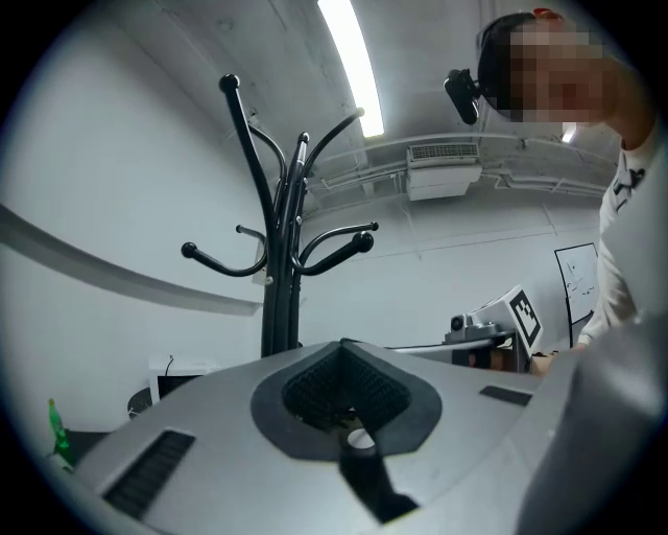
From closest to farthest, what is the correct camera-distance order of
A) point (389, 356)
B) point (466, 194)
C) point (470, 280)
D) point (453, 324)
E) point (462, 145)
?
point (389, 356) → point (453, 324) → point (462, 145) → point (470, 280) → point (466, 194)

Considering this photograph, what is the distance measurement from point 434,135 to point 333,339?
8.745 feet

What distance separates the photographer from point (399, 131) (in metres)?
1.556

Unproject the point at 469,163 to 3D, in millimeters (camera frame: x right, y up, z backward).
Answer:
(1622, 1267, -1399)

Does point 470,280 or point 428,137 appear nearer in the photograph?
point 428,137

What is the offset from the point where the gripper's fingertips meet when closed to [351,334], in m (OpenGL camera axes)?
(0.169, -0.816, -1.795)

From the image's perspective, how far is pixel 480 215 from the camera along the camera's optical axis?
71.69 inches

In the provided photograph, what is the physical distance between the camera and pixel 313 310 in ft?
7.078

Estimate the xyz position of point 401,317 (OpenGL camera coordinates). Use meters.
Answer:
(0.779, -0.619, -1.799)

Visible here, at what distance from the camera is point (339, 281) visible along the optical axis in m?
2.188

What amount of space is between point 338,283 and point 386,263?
709 mm

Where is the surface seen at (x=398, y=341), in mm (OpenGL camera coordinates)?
(726, -894, -1716)

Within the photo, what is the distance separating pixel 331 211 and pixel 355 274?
1173mm

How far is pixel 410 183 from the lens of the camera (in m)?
1.778

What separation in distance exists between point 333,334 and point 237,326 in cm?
115.6

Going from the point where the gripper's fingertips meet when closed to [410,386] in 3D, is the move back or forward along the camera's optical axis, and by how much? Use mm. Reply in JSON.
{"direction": "back", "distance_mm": 56}

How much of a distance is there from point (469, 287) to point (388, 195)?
5.764 ft

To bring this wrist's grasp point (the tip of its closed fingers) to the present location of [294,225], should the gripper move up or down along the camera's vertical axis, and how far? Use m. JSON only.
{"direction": "up", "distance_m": 0.115}

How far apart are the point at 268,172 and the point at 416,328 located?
2747 mm

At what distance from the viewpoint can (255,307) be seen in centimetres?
166.5

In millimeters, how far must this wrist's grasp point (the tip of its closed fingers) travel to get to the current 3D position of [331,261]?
83

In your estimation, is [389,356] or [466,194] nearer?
[389,356]

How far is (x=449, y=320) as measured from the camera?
5.280 feet

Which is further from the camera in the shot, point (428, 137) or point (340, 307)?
point (340, 307)

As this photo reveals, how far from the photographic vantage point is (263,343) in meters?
0.166

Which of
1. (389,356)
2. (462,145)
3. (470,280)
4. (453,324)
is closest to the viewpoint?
(389,356)

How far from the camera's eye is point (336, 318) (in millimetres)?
2029
